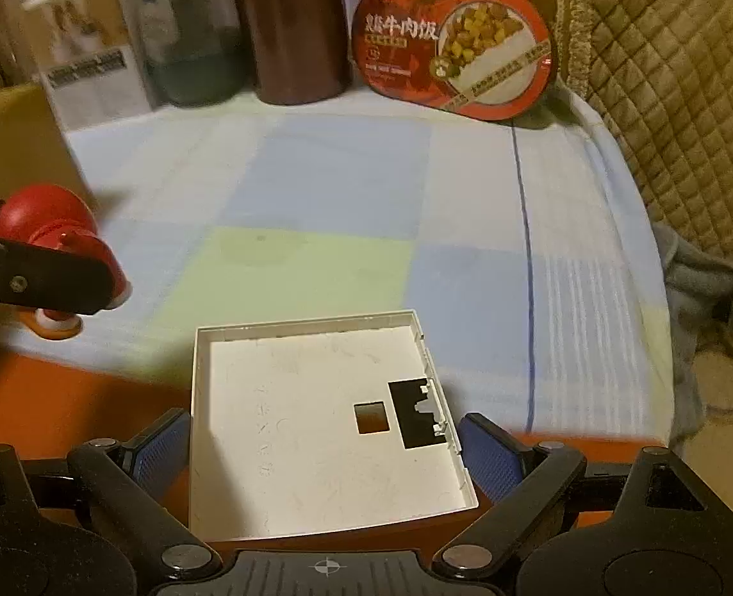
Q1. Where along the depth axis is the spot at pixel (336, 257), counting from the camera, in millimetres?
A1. 306 millimetres.

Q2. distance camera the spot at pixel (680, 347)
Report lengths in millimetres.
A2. 556 millimetres.

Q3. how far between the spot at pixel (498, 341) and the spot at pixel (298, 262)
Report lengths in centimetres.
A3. 13.5 centimetres.

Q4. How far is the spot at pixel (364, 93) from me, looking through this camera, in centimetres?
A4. 47.1 centimetres.

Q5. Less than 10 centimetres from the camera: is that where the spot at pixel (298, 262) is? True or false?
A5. False.

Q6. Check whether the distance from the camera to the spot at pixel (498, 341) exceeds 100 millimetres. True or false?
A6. True.

